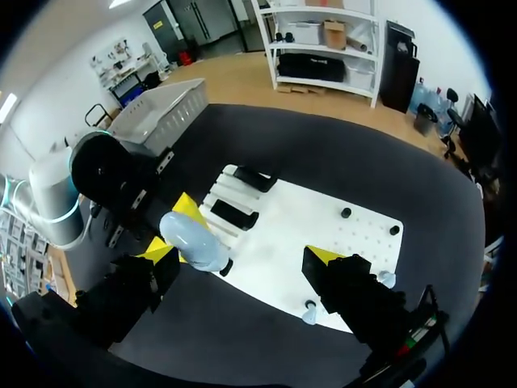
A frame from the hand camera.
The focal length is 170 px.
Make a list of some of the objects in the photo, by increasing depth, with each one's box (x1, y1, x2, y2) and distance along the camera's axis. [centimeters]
black knob: [341, 208, 351, 218], 18.9 cm
white pegboard: [200, 166, 403, 332], 19.6 cm
black plastic bracket: [211, 200, 259, 231], 20.9 cm
black plastic bracket: [233, 167, 278, 192], 23.1 cm
white plastic basket: [109, 78, 208, 156], 30.6 cm
white plastic bin: [344, 58, 375, 91], 110.3 cm
white metal shelf: [276, 76, 373, 98], 132.8 cm
black bag: [278, 53, 345, 82], 135.8 cm

